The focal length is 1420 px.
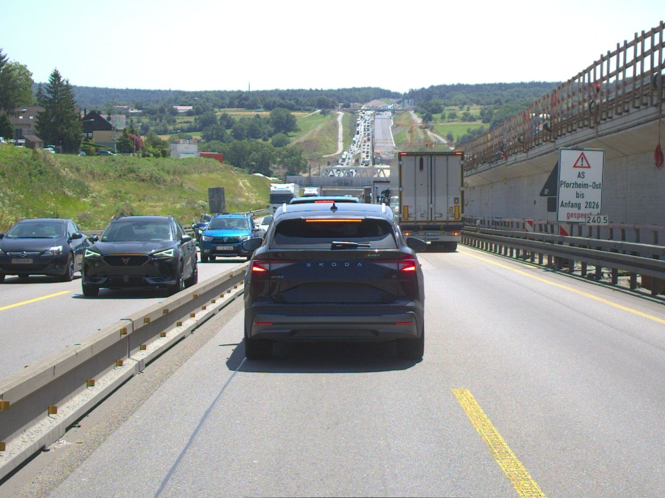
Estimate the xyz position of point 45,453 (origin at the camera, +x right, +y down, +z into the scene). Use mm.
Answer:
(-1770, 1257, 8808)

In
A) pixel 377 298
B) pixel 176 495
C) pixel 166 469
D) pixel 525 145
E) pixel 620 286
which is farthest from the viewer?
pixel 525 145

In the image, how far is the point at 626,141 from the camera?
4586cm

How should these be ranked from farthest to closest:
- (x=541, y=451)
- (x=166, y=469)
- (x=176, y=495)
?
1. (x=541, y=451)
2. (x=166, y=469)
3. (x=176, y=495)

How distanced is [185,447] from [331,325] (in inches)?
166

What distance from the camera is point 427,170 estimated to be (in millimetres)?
56371

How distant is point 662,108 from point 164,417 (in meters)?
30.2

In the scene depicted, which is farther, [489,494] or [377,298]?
[377,298]

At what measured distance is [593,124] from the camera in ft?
164

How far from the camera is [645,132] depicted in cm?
4158

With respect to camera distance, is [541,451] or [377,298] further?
[377,298]

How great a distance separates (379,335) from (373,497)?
589 cm

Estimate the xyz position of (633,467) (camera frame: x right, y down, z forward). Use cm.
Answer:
(181, 131, 855)

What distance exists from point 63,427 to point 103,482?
1470mm

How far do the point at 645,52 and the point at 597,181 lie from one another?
437cm

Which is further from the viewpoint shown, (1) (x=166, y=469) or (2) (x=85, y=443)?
(2) (x=85, y=443)

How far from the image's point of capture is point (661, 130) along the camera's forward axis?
4010cm

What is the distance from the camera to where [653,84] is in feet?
127

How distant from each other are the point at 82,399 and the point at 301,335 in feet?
10.9

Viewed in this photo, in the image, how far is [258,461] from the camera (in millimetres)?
8734

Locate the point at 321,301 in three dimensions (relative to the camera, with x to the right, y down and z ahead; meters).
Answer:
(-0.10, 0.49, 13.40)

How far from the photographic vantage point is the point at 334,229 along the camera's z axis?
44.9ft

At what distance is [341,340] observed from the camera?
13.5 meters
